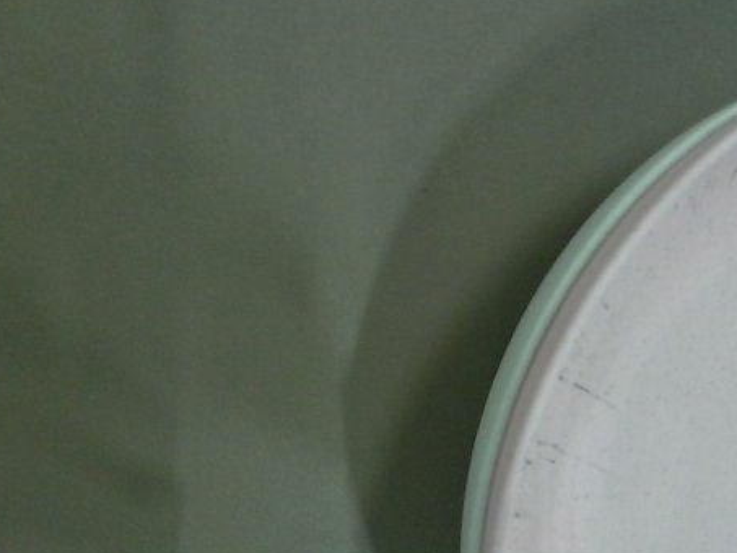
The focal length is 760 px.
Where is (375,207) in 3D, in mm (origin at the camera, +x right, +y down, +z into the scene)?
(2, -16, 173)

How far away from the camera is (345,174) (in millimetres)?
169

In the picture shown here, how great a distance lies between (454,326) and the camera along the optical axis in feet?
0.61

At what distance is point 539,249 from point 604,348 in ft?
0.10

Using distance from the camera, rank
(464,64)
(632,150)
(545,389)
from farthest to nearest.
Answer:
1. (632,150)
2. (464,64)
3. (545,389)

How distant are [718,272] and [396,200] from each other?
8.7 cm

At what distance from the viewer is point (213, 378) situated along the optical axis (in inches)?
6.65

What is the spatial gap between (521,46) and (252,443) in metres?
0.11

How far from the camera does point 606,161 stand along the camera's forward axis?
7.53 inches

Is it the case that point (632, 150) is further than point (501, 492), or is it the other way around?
point (632, 150)

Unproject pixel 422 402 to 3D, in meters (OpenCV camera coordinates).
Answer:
(0.013, 0.031, 0.188)

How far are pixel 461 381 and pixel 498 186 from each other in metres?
0.05

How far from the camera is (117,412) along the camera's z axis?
164 millimetres

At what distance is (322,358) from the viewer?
0.18 metres

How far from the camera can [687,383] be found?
0.20 meters

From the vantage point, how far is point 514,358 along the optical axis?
0.528 ft

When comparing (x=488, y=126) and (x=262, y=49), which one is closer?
(x=262, y=49)

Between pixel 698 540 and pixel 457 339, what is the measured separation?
0.09 metres

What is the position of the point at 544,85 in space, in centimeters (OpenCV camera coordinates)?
(4.3, -4.7, 18.1)

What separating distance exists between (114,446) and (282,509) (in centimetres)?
4.1

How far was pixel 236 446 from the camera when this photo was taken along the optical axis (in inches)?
6.84

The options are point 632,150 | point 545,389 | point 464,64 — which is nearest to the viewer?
point 545,389

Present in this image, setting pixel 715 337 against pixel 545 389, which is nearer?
pixel 545 389
